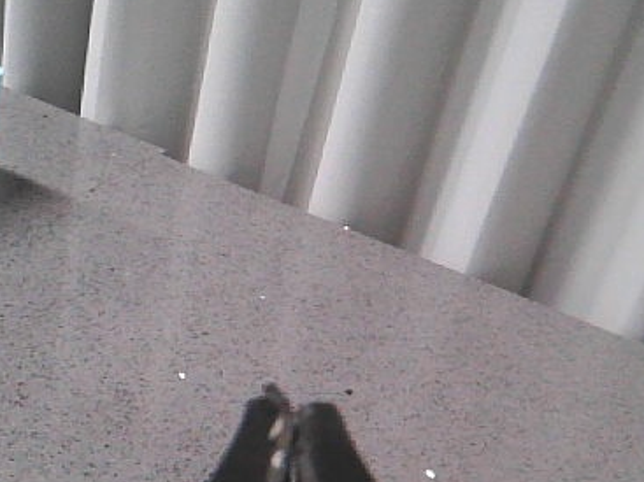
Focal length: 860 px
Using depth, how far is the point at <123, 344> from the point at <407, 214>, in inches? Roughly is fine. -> 12 inches
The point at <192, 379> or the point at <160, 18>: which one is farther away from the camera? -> the point at <160, 18>
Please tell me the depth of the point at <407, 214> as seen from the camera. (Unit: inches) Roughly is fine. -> 29 inches
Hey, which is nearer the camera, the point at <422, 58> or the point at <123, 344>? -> the point at <123, 344>
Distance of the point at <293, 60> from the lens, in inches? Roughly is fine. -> 28 inches
